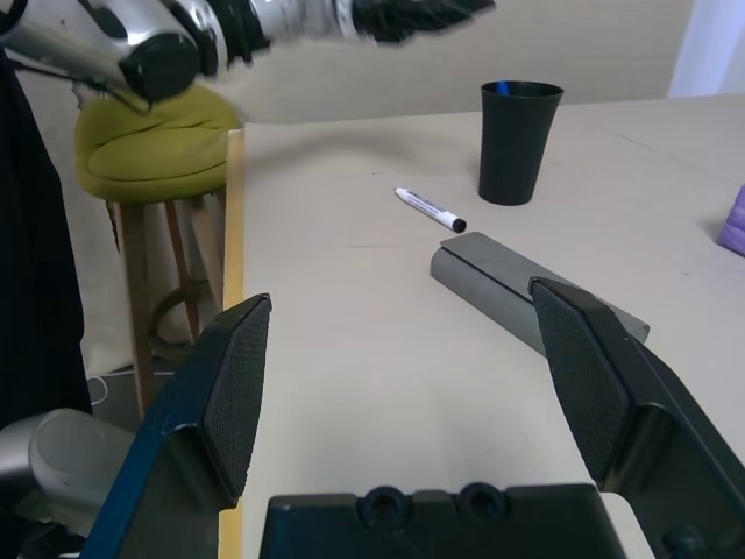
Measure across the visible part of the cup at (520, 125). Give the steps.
Physical size ≈ 13.2 cm
Edge pixels: (519, 204), (522, 82)
Size in the image = √((522 − 519)² + (204 − 82)²) = 122 px
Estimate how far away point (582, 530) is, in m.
0.059
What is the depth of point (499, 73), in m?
1.078
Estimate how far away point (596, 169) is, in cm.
60.1
